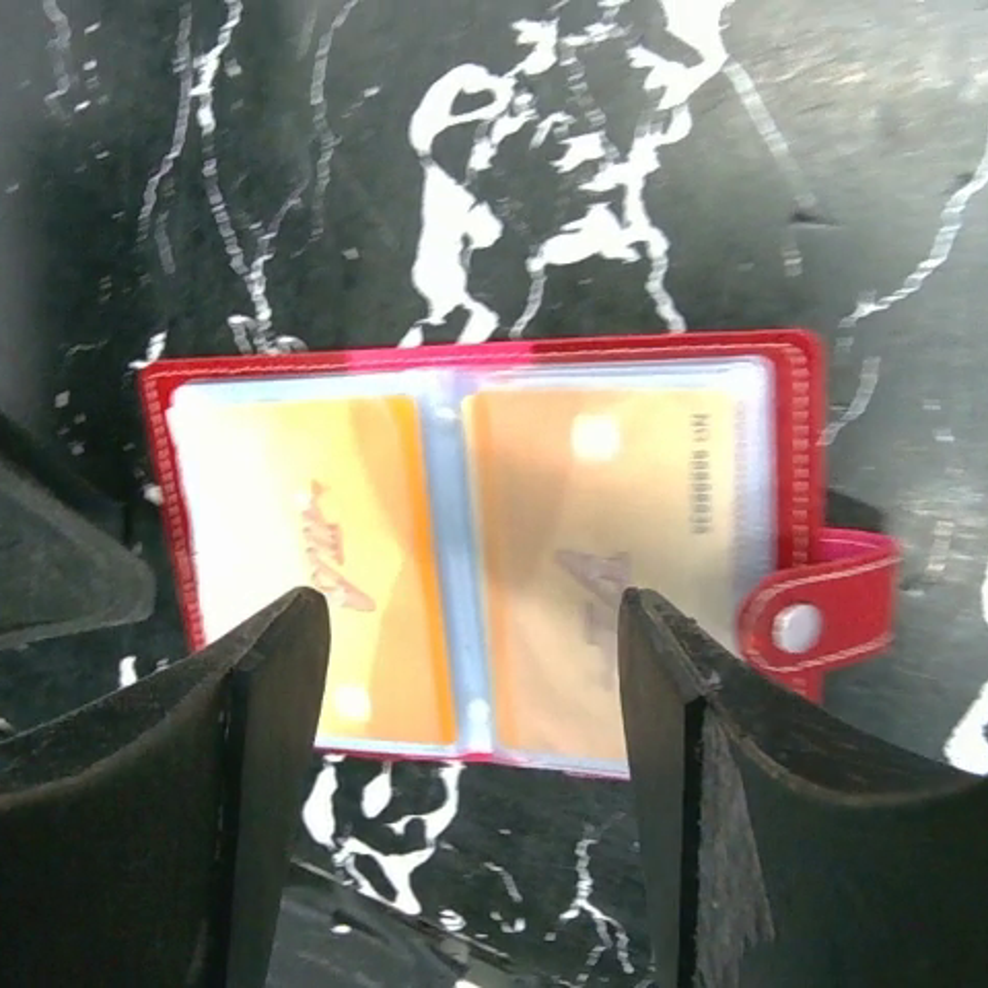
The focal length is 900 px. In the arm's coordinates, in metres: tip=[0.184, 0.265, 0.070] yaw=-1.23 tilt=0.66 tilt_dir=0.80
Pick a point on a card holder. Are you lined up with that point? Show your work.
Card holder: pixel (490, 482)
Going straight down, the gripper lands at: (544, 527)
Error right in the image ≈ -0.013 m
Error up in the image ≈ 0.009 m
Image right, in the arm's axes = (cos(yaw), sin(yaw)) = (cos(-1.23), sin(-1.23)) = (0.334, -0.942)
Image up, in the arm's axes = (-sin(yaw), cos(yaw)) = (0.942, 0.334)
Move = error right × image right + error up × image up = -0.013 × (0.334, -0.942) + 0.009 × (0.942, 0.334) = (0.004, 0.015) m
Target = tip + move = (0.184, 0.265) + (0.004, 0.015) = (0.188, 0.280) m
Length of the move = √(0.004² + 0.015²) = 0.016 m
Lined up (within 0.02 m)? 0.016 < 0.02, so yes
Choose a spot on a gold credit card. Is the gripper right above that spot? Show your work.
Gold credit card: pixel (600, 462)
Going straight down, the gripper lands at: (544, 527)
Error right in the image ≈ 0.011 m
Error up in the image ≈ 0.015 m
Image right, in the arm's axes = (cos(yaw), sin(yaw)) = (cos(-1.23), sin(-1.23)) = (0.334, -0.942)
Image up, in the arm's axes = (-sin(yaw), cos(yaw)) = (0.942, 0.334)
Move = error right × image right + error up × image up = 0.011 × (0.334, -0.942) + 0.015 × (0.942, 0.334) = (0.018, -0.005) m
Target = tip + move = (0.184, 0.265) + (0.018, -0.005) = (0.202, 0.260) m
Length of the move = √(0.018² + (-0.005)²) = 0.019 m
Lined up (within 0.02 m)? 0.019 < 0.02, so yes
